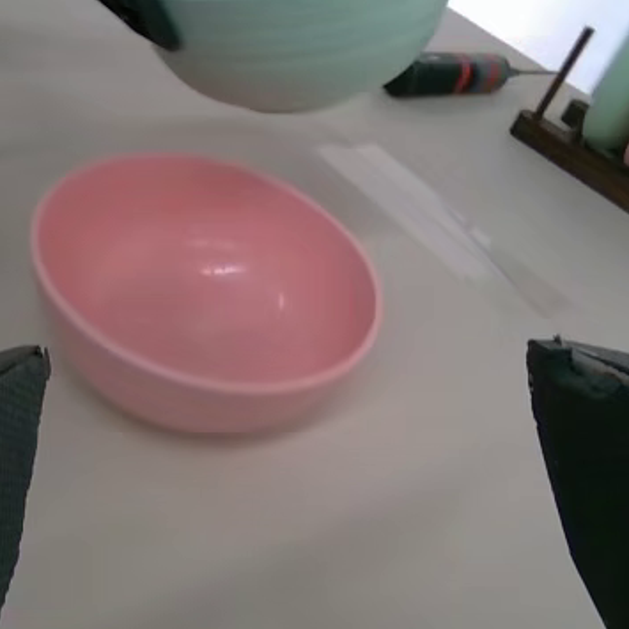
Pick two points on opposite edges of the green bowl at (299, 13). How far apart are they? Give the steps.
Physical size ~ 11.3 cm
Edge pixels: (169, 13), (442, 13)
Size in pixels = 442 - 169 = 273 px
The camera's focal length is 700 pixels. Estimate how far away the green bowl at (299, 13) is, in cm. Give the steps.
Distance from the camera = focal length * physical size / size in pixels = 700 * 11.3 / 273 = 29.0 cm
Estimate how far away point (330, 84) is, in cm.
29.9
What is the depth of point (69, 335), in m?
0.232
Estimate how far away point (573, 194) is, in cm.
53.7
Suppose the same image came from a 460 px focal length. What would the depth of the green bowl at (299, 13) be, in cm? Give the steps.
Distance from the camera = focal length * physical size / size in pixels = 460 * 11.3 / 273 = 19.0 cm
